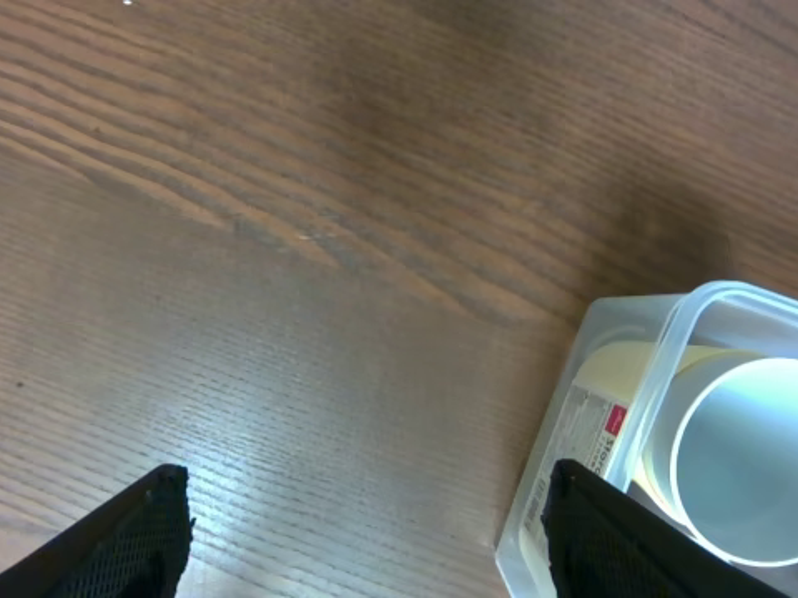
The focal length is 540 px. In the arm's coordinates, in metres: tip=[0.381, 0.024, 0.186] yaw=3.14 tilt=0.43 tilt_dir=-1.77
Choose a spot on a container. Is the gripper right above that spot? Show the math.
Container: pixel (730, 316)
Where the gripper would land: (322, 351)
Error right in the picture ~ 0.160 m
Error up in the picture ~ 0.025 m
Picture right, in the arm's axes = (cos(yaw), sin(yaw)) = (cos(3.14), sin(3.14)) = (-1.000, 0.002)
Picture up, in the arm's axes = (-sin(yaw), cos(yaw)) = (-0.002, -1.000)
Move = error right * picture right + error up * picture up = 0.160 * (-1.000, 0.002) + 0.025 * (-0.002, -1.000) = (-0.160, -0.025) m
Target = tip + move = (0.381, 0.024) + (-0.160, -0.025) = (0.221, -0.001) m
Distance to move = sqrt((-0.160)**2 + (-0.025)**2) = 0.162 m
Lined up (within 0.02 m)? 0.162 >= 0.02, so no
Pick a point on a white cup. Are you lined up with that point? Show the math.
White cup: pixel (760, 450)
Where the gripper would land: (322, 351)
Error right in the picture ~ 0.187 m
Error up in the picture ~ -0.034 m
Picture right, in the arm's axes = (cos(yaw), sin(yaw)) = (cos(3.14), sin(3.14)) = (-1.000, 0.002)
Picture up, in the arm's axes = (-sin(yaw), cos(yaw)) = (-0.002, -1.000)
Move = error right * picture right + error up * picture up = 0.187 * (-1.000, 0.002) + (-0.034) * (-0.002, -1.000) = (-0.187, 0.034) m
Target = tip + move = (0.381, 0.024) + (-0.187, 0.034) = (0.194, 0.058) m
Distance to move = sqrt((-0.187)**2 + 0.034**2) = 0.190 m
Lined up (within 0.02 m)? 0.190 >= 0.02, so no
